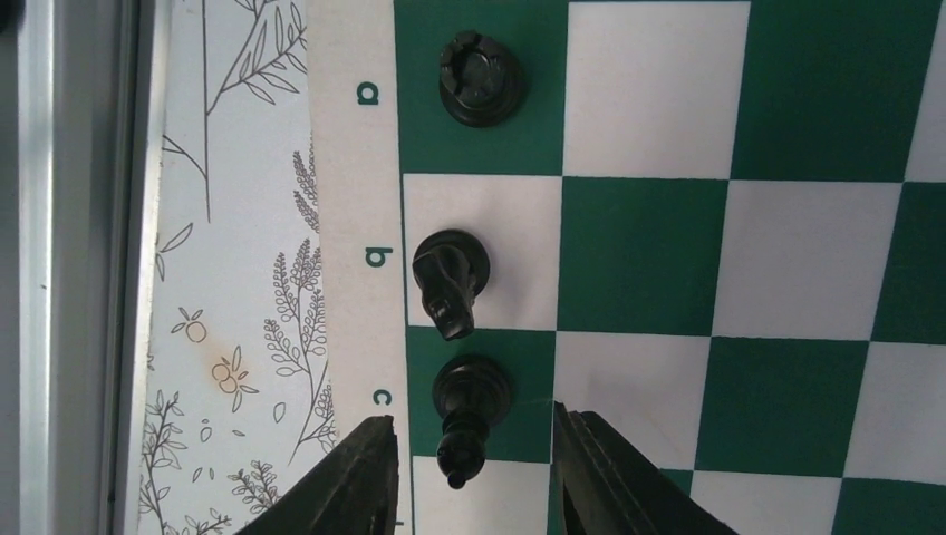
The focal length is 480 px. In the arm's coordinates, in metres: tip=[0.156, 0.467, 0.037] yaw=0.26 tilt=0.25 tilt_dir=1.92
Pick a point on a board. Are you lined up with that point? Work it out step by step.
Board: pixel (697, 200)
Going straight down, the gripper lands at: (485, 425)
Gap right in the image ≈ 0.048 m
Gap up in the image ≈ 0.046 m
Image right, in the arm's axes = (cos(yaw), sin(yaw)) = (cos(0.26), sin(0.26)) = (0.966, 0.257)
Image up, in the arm's axes = (-sin(yaw), cos(yaw)) = (-0.257, 0.966)
Move = gap right × image right + gap up × image up = 0.048 × (0.966, 0.257) + 0.046 × (-0.257, 0.966) = (0.035, 0.057) m
Goal = tip + move = (0.156, 0.467) + (0.035, 0.057) = (0.191, 0.524) m
Length of the move = √(0.035² + 0.057²) = 0.067 m
Lined up (within 0.02 m)? 0.067 ≥ 0.02, so no
